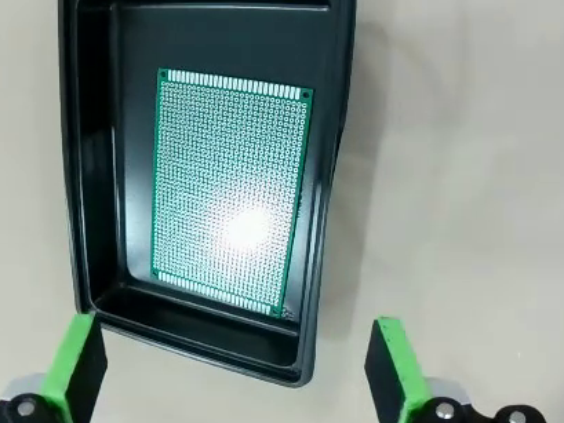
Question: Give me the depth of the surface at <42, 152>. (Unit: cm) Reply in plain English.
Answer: Looking through the camera, the surface at <42, 152> is about 27.7 cm away.

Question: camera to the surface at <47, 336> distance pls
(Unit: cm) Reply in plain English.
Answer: From where the picture was taken, the surface at <47, 336> is about 33.3 cm away.

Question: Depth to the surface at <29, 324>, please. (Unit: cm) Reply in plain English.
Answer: The surface at <29, 324> is at a depth of 33.7 cm.

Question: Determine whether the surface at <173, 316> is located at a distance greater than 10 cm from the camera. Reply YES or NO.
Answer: YES

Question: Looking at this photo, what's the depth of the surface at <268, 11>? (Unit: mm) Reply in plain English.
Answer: The camera sees the surface at <268, 11> at a depth of 209 mm.

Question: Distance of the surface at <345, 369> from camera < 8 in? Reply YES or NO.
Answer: NO

